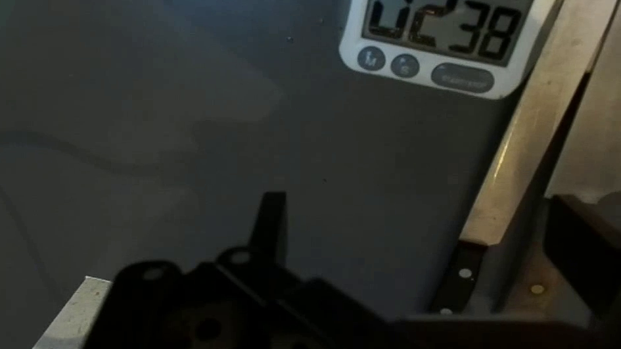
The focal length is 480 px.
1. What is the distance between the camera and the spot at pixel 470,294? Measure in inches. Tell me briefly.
11.6 inches or so.
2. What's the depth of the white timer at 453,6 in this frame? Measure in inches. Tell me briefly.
Roughly 7.5 inches.
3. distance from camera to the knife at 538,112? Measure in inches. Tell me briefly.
About 8.8 inches from the camera.
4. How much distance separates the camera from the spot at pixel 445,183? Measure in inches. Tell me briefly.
Depth: 10.5 inches.
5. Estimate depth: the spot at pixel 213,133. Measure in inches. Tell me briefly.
11.0 inches.
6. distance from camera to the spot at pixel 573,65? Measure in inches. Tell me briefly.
Approximately 8.2 inches.
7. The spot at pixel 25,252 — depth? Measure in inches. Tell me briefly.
Roughly 15.2 inches from the viewpoint.
